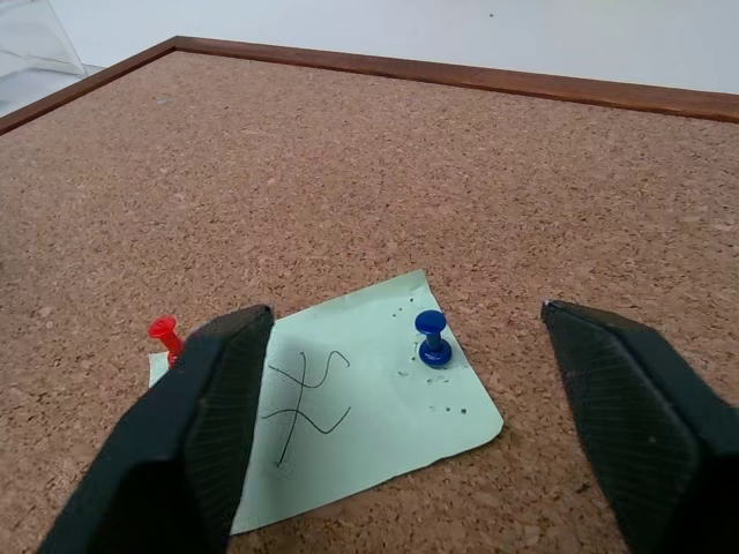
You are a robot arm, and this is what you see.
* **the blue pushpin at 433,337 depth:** 10.2 centimeters
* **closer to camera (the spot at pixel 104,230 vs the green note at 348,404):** the green note at 348,404
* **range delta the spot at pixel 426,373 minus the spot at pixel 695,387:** 4.1 centimeters
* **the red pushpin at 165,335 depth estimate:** 10.9 centimeters
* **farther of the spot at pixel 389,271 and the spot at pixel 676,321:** the spot at pixel 389,271
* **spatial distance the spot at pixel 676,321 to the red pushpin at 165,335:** 12.2 centimeters
